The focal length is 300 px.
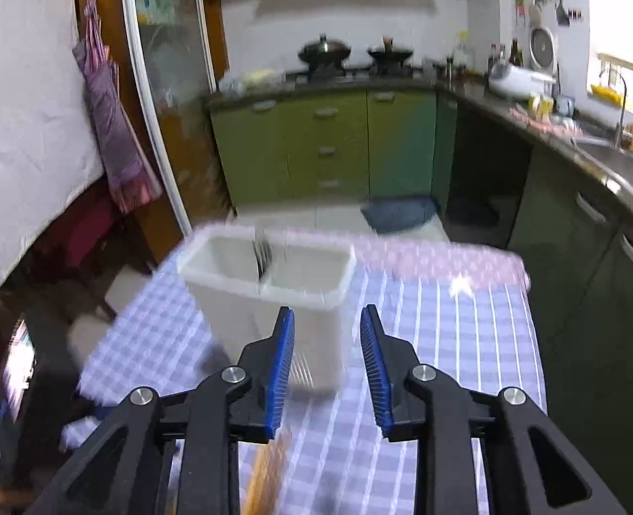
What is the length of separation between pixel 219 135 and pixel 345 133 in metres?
0.723

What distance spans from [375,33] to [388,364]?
2.199 meters

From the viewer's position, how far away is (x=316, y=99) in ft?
4.808

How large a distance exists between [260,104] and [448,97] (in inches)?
39.05

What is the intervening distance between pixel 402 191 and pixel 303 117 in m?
0.762

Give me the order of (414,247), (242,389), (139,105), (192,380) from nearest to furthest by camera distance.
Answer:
(242,389), (192,380), (414,247), (139,105)

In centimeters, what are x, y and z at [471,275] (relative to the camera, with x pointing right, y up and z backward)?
(22.9, -2.8, -41.0)

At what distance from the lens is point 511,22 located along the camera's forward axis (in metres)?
1.106

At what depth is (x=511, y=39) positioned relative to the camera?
117.2 cm

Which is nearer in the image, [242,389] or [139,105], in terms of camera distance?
[242,389]

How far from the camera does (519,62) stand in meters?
1.153

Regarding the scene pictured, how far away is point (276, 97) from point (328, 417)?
1.574 meters

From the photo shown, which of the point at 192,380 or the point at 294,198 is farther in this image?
the point at 294,198

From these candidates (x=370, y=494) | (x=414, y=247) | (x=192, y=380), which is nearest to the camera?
(x=370, y=494)

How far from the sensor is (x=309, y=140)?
63.83 inches

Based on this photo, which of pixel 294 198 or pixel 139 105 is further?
pixel 294 198

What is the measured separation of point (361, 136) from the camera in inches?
62.95

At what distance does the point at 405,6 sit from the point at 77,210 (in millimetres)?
2276

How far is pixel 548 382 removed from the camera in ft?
2.237

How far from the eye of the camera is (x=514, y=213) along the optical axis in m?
0.887

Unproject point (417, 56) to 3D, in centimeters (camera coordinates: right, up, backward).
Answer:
(70.4, 139.6, -169.7)

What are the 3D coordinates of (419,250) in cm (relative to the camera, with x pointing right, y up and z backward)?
(16.4, 1.0, -46.4)

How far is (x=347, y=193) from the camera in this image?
1.850 metres
